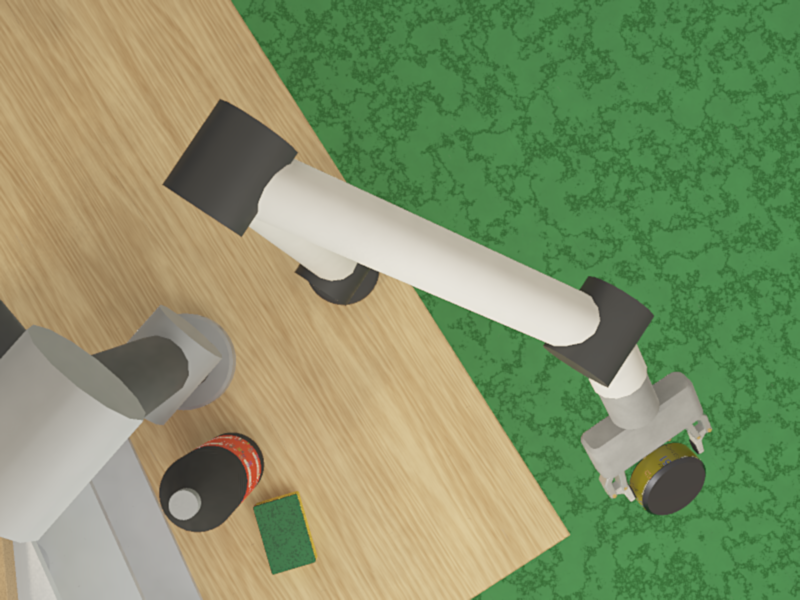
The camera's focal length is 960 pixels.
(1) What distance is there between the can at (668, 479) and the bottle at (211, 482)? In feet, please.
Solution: 1.7 ft.
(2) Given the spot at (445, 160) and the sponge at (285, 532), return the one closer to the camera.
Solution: The sponge at (285, 532).
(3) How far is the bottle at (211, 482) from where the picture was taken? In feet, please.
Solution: 3.4 ft.
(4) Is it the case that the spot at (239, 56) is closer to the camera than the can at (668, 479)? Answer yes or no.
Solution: No.
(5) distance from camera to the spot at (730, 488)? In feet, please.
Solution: 7.4 ft.
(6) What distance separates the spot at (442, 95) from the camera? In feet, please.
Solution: 7.4 ft.
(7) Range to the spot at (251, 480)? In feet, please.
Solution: 3.9 ft.
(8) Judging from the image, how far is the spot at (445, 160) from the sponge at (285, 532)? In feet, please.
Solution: 3.9 ft.
